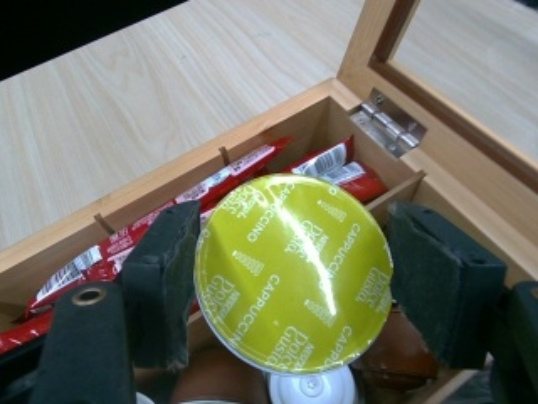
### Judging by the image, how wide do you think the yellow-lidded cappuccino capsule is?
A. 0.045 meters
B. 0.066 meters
A

